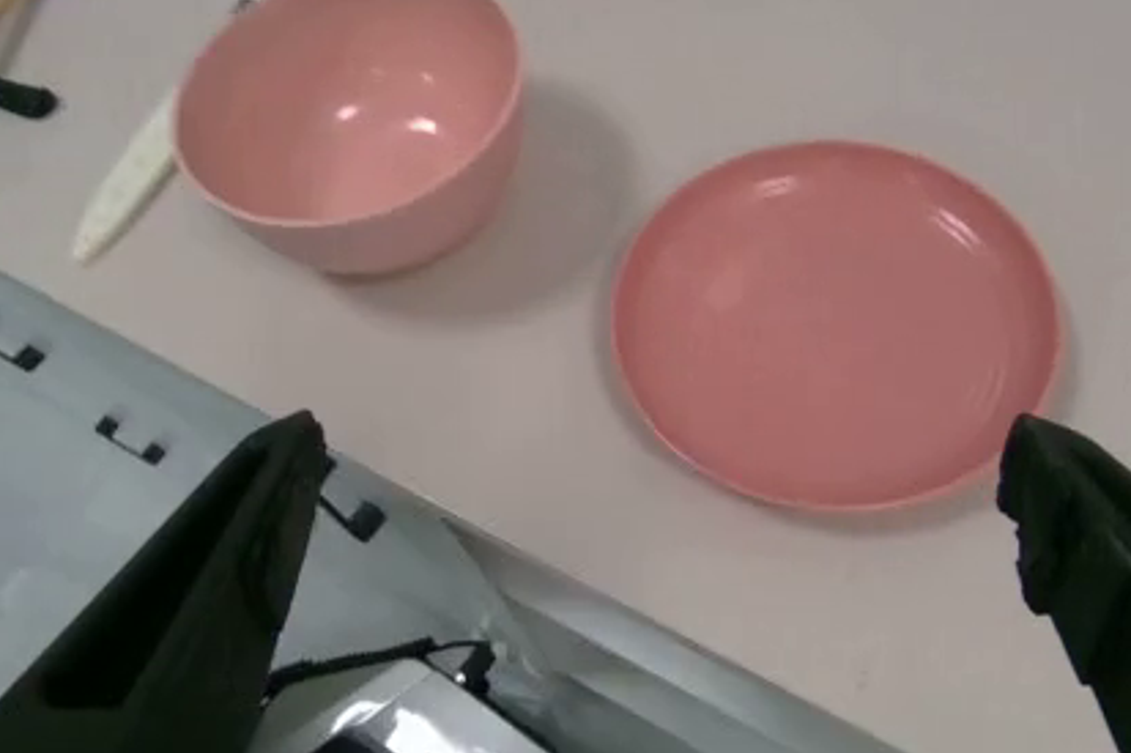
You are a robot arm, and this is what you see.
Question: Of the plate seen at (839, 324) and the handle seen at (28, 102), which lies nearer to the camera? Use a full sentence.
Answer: The nearer to the camera, of the plate seen at (839, 324) and the handle seen at (28, 102), is the plate.

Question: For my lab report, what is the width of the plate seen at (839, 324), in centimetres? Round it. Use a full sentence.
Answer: The plate seen at (839, 324) has a width of 17 cm.

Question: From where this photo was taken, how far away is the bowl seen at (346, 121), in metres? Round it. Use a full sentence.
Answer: Measured from the camera, the bowl seen at (346, 121) is 0.42 m away.

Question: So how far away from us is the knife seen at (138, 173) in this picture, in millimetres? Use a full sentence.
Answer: In this image, the depth of the knife seen at (138, 173) is roughly 441 mm.

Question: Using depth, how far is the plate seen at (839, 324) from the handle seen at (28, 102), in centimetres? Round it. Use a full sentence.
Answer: distance from the plate seen at (839, 324) to the handle seen at (28, 102) is roughly 44 cm

